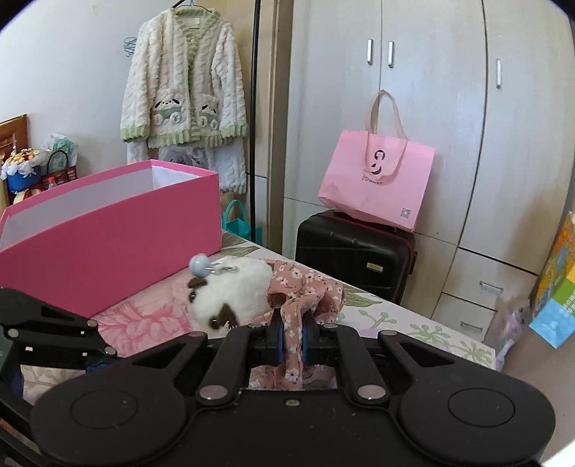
[request] Which is nearer to the camera, would you say: the pink floral cloth seen at <306, 291> or the black suitcase seen at <355, 255>? Tell me briefly.
[reply] The pink floral cloth is the nearer one.
[request] Which is nearer to the camera, would you say: the cardigan seen at <183, 93> or point <266, 175>? Tell me briefly.
[reply] The cardigan seen at <183, 93> is the nearer one.
[request] Which is nearer to the camera, would you say: the pink shopping bag seen at <377, 179> or the pink box seen at <107, 236>? Tell me briefly.
[reply] The pink box is the nearer one.
